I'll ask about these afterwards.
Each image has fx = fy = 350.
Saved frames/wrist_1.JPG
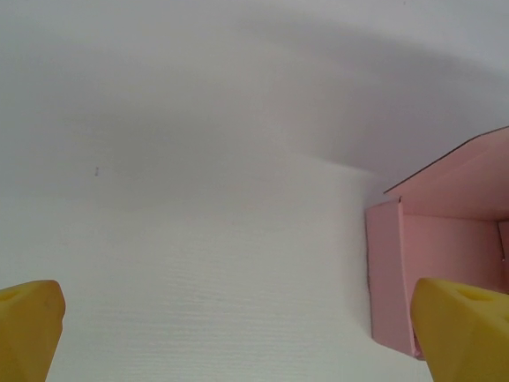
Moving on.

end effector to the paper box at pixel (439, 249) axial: 0.170 m
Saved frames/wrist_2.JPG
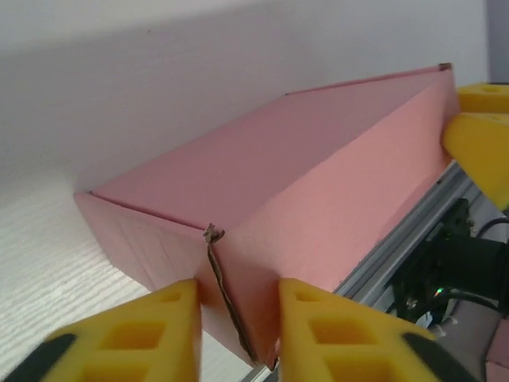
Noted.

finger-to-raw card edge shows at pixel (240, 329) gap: 0.011 m
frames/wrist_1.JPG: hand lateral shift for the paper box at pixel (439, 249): Right: 0.182 m
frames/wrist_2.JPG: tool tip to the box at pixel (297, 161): 0.044 m
